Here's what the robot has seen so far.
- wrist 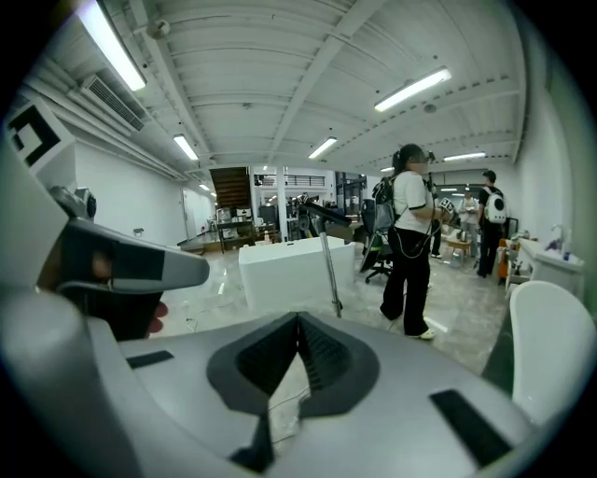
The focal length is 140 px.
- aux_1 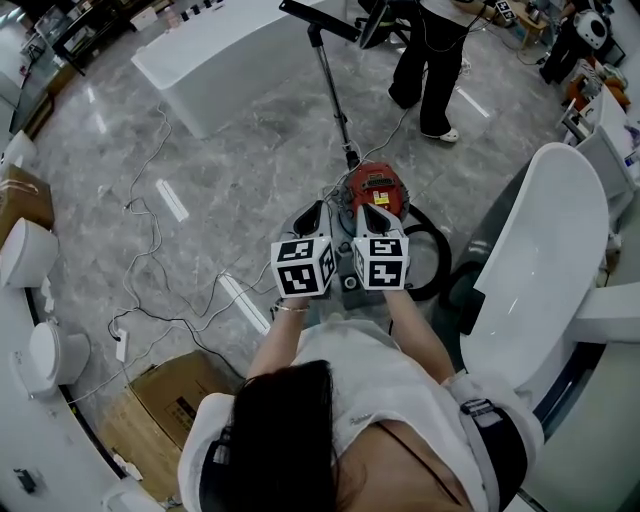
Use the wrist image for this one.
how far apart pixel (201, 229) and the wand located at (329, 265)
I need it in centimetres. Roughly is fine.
A straight line from pixel (201, 229) to the wand located at (329, 265) would be 624 cm long.
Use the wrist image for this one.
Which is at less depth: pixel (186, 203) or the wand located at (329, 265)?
In the depth comparison of pixel (186, 203) and the wand located at (329, 265), the closer one is the wand located at (329, 265).
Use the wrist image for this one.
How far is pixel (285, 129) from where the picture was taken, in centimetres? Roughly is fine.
From where the picture was taken, pixel (285, 129) is about 231 cm away.
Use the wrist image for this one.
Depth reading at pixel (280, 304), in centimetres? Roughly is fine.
From the lens, pixel (280, 304) is about 146 cm away.
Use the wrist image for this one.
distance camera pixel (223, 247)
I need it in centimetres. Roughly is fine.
Measured from the camera, pixel (223, 247) is 386 cm away.
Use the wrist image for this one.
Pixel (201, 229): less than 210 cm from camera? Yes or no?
No
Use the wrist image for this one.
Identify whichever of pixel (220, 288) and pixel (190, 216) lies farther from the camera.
Checking pixel (220, 288) against pixel (190, 216), the farther from the camera turns out to be pixel (190, 216).
